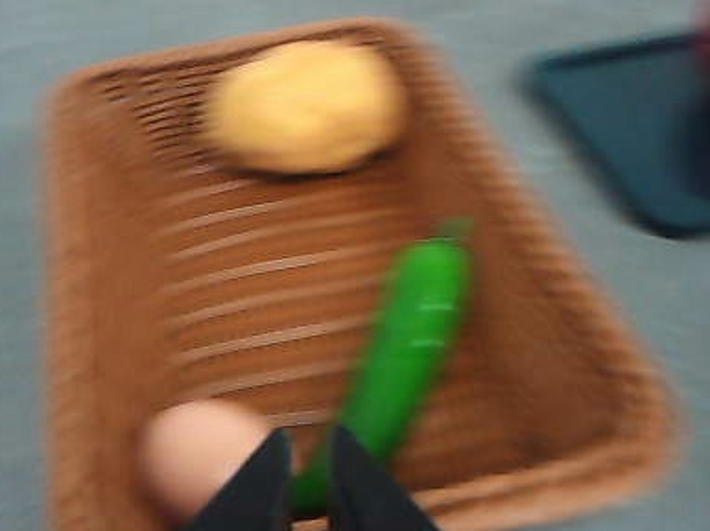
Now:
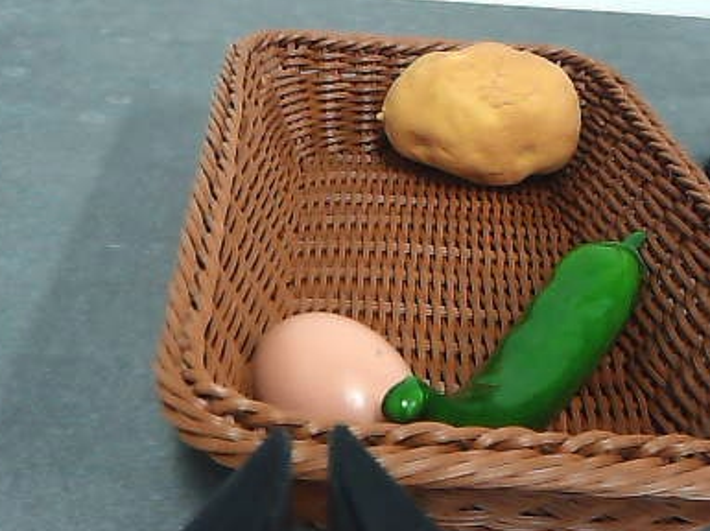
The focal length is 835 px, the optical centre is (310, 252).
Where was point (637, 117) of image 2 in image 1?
[441, 95]
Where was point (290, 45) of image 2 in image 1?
[104, 79]
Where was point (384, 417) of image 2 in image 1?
hidden
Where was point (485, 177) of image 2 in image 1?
[321, 170]
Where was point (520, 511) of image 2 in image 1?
out of view
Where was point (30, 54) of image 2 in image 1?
out of view
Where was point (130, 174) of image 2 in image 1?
out of view
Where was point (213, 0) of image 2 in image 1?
out of view
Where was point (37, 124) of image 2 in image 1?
out of view
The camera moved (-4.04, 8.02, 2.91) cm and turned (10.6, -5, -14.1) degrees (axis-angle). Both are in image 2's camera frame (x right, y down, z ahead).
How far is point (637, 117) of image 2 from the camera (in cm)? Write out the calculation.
Match in image 1: (441, 95)
Lens distortion: small
Corrected for the turn = (441, 95) rotated by (-10.6, 5, 14.1) degrees = (530, 294)
Parallax in y = 294 - 117 = 177 px
Pixels from centre = 294 - 252 = 42 px
Depth = (focal length * move down - pixels from centre * move ahead) / parallax = (835 * 8.02 - 42 * 2.91) / 177 = (6696.7 - 122.22) / 177 = 6574.48 / 177 = 37.1 cm
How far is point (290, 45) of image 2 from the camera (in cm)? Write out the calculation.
Match in image 1: (104, 79)
Lens distortion: small
Corrected for the turn = (104, 79) rotated by (-10.6, 5, 14.1) degrees = (211, 202)
Parallax in y = 202 - 45 = 157 px
Pixels from centre = 202 - 252 = -50 px
Depth = (focal length * move down - pixels from centre * move ahead) / parallax = (835 * 8.02 - (-50) * 2.91) / 157 = (6696.7 - (-145.5)) / 157 = 6842.2 / 157 = 43.6 cm
